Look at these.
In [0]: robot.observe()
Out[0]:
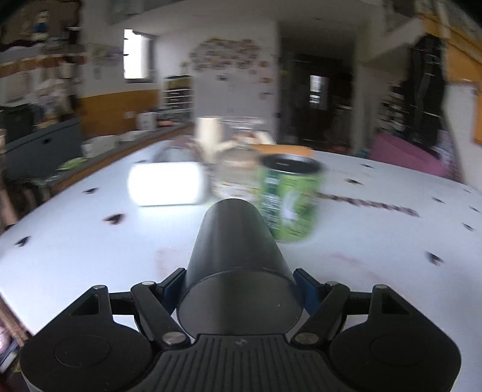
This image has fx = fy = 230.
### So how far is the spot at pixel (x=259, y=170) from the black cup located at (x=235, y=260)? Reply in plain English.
Roughly 0.5ft.

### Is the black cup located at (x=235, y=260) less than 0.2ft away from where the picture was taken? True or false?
False.

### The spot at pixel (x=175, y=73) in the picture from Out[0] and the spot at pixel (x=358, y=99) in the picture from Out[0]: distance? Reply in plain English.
I get 8.0ft.

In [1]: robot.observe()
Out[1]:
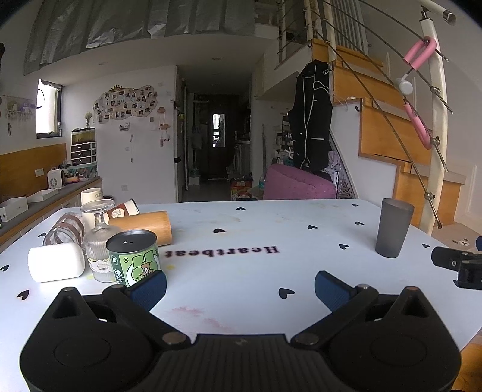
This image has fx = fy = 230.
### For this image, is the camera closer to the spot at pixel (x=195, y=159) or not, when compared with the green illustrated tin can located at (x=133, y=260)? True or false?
False.

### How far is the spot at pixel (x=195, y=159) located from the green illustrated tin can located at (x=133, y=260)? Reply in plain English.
Close to 13.6ft.

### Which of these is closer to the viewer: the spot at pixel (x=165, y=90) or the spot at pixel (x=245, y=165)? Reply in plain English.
The spot at pixel (x=165, y=90) is closer to the camera.

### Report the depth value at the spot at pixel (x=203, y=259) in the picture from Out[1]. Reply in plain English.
About 1.3ft from the camera.

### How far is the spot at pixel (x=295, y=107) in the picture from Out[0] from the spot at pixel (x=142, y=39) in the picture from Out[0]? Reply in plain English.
approx 9.7ft

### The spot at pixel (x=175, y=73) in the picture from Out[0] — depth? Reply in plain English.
I'd say 8.3ft.

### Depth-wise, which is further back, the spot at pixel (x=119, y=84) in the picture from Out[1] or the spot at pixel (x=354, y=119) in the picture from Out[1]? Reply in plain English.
The spot at pixel (x=119, y=84) in the picture from Out[1].

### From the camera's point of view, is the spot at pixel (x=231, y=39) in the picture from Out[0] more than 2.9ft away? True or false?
True.

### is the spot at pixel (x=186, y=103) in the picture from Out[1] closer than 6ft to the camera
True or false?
False.

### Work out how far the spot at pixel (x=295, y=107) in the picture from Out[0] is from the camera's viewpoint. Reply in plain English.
It's about 12.5ft away.

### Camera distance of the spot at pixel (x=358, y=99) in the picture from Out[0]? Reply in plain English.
7.2ft, roughly.

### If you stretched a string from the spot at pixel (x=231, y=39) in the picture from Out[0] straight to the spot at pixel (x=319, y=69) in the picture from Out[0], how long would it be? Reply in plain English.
It comes to 6.9ft.

